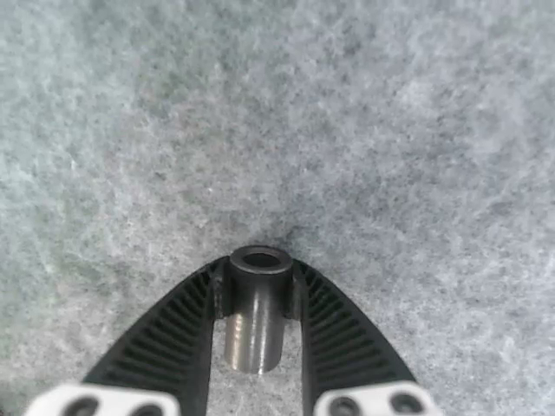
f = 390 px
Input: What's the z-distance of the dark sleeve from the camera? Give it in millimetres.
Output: 112 mm
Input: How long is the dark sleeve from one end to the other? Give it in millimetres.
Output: 38 mm
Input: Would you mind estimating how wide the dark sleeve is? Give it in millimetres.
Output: 16 mm
